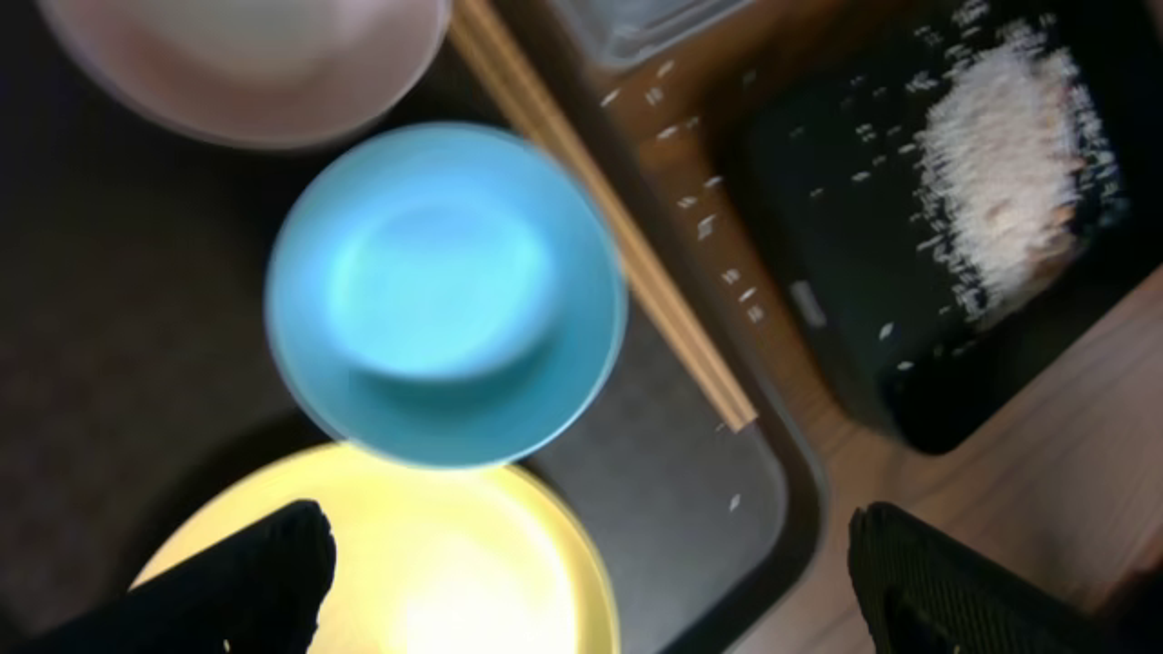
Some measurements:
Not the length, the width: how wide is the light blue bowl, in millimeters? Format: JSON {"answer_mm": 121}
What depth would a depth sensor at the camera report for the light blue bowl, in millimeters? Format: JSON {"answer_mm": 246}
